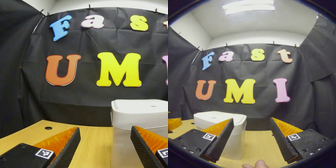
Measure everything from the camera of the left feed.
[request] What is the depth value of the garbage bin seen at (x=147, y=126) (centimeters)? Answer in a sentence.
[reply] From the viewpoint of this photo, the garbage bin seen at (x=147, y=126) is 17.3 cm away.
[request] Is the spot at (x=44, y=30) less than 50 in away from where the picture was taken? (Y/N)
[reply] Y.
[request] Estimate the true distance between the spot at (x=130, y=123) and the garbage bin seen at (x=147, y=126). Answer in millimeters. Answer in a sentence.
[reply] The direct distance between the spot at (x=130, y=123) and the garbage bin seen at (x=147, y=126) works out to 41 mm.
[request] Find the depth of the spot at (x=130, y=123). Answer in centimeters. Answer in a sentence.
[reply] From where the picture was taken, the spot at (x=130, y=123) is about 18.3 cm away.
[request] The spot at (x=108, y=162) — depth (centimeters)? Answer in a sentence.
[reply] The distance between the lens and the spot at (x=108, y=162) is 28.2 cm.
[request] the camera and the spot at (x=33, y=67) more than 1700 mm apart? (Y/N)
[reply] N.
